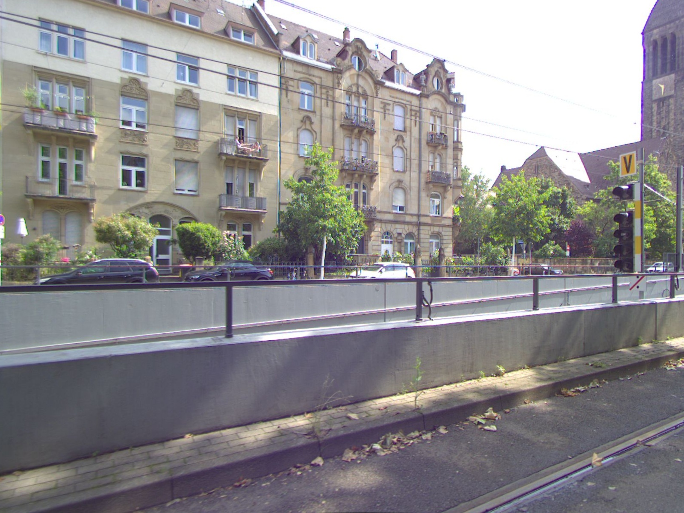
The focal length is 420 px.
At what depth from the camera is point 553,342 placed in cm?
546

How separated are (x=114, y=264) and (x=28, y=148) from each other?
20066 mm

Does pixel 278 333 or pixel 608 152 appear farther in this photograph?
pixel 278 333

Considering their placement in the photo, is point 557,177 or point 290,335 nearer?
point 290,335

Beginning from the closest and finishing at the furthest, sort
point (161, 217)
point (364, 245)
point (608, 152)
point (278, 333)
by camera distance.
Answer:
point (608, 152), point (278, 333), point (161, 217), point (364, 245)

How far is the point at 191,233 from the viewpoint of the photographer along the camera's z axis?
995 inches

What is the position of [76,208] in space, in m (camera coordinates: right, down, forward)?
(-15.73, -2.72, 26.04)

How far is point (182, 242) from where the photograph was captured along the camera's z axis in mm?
25603

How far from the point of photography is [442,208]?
40.0 meters

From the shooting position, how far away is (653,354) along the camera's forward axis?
5781 mm

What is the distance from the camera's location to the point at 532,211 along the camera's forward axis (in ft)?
96.3

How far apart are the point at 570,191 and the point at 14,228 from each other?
68381 millimetres

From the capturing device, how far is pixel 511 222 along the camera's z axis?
97.1ft

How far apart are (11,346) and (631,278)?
12.1m

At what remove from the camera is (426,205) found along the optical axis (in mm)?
38977

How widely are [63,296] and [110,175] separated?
65.2 feet

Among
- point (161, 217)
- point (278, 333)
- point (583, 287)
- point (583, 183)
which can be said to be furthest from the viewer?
point (583, 183)

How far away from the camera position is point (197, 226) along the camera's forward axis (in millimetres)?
25538

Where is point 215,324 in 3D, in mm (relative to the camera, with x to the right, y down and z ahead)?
(-3243, 1675, 11016)

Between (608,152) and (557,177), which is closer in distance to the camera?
(608,152)

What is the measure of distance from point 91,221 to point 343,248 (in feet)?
54.6

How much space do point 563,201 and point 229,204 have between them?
43349mm

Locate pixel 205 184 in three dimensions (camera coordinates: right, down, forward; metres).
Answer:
(-9.29, -4.75, 29.53)
